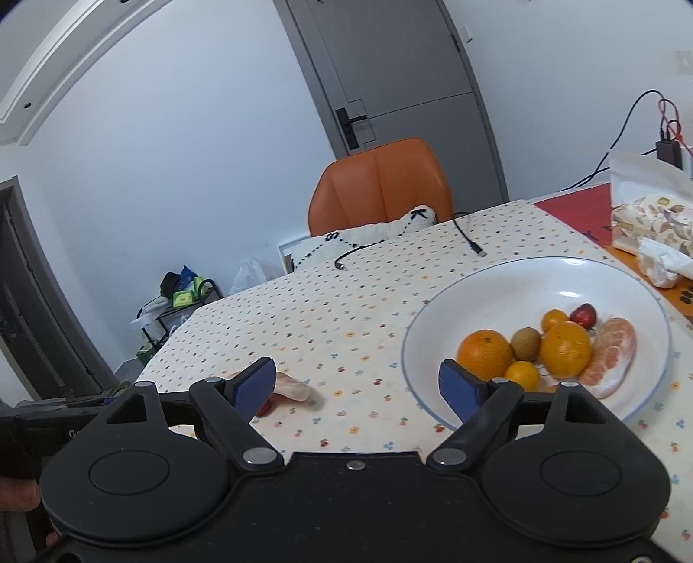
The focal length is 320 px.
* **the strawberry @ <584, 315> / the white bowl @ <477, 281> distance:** 4.4 in
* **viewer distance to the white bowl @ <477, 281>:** 11.6 in
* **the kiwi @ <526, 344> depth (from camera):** 8.2 in
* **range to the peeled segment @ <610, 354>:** 6.3 in
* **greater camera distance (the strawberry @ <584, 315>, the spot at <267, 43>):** the spot at <267, 43>
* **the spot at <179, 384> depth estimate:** 15.2 in
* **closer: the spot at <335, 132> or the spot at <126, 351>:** the spot at <335, 132>
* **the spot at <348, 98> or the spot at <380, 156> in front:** the spot at <380, 156>
